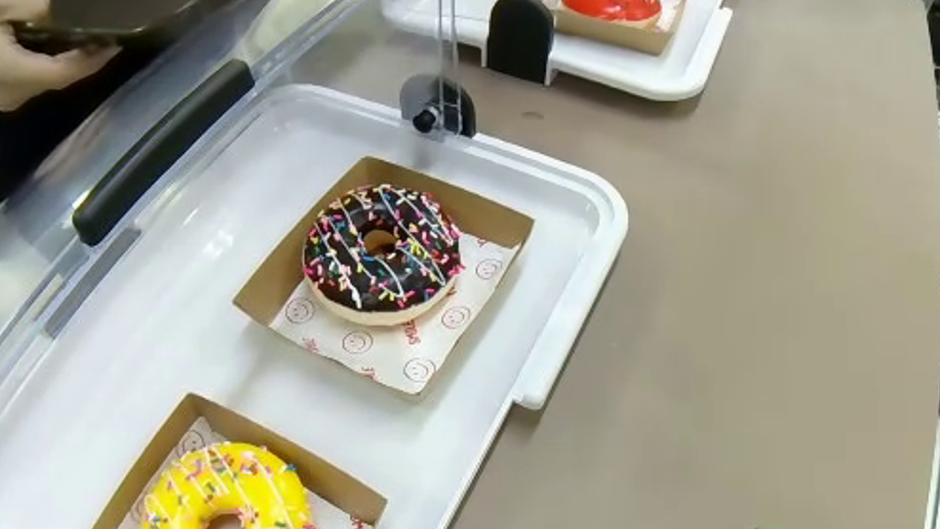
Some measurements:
Query: If a marble started at the shallow brown cardboard tray at (x=322, y=478) and rolled straight toward the right edge of the photo, would it cross the photo's centre line?
Result: Yes
Query: If the image centre were the origin and the x-axis pointed left, would the shallow brown cardboard tray at (x=322, y=478)'s x value be negative or positive?
Result: Positive
